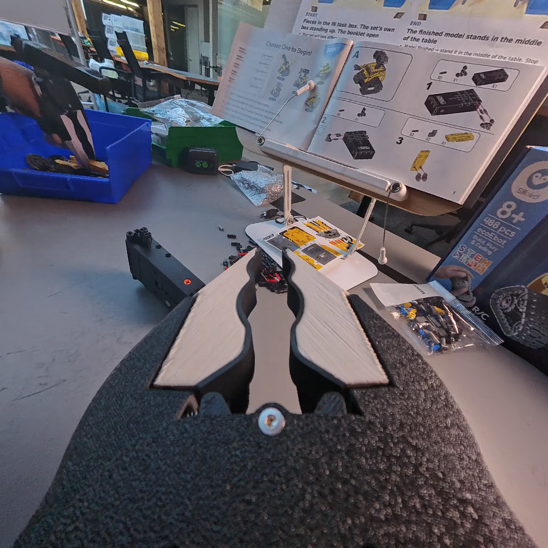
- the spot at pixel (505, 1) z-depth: 0.213 m
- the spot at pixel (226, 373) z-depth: 0.066 m
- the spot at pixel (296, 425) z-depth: 0.051 m
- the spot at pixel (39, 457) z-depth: 0.165 m
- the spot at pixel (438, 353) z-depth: 0.297 m
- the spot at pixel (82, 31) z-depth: 3.997 m
